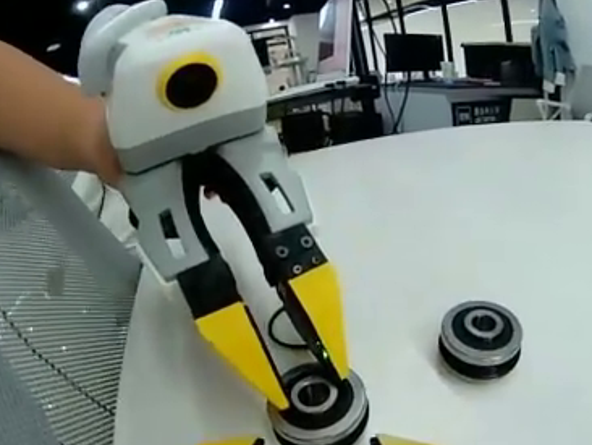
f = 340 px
Input: Estimate the distance from the camera to the wheel @ x=481, y=339.
A) 35.3 centimetres B) 8.0 centimetres C) 21.5 centimetres D) 13.1 centimetres
Output: D
Input: dist the spot at x=486, y=335 to the wheel @ x=481, y=339? In centimetres, please.
Output: 0.3 centimetres
Input: Distance of the spot at x=431, y=104 from the lens?
A) 323.9 centimetres B) 200.9 centimetres
Output: B
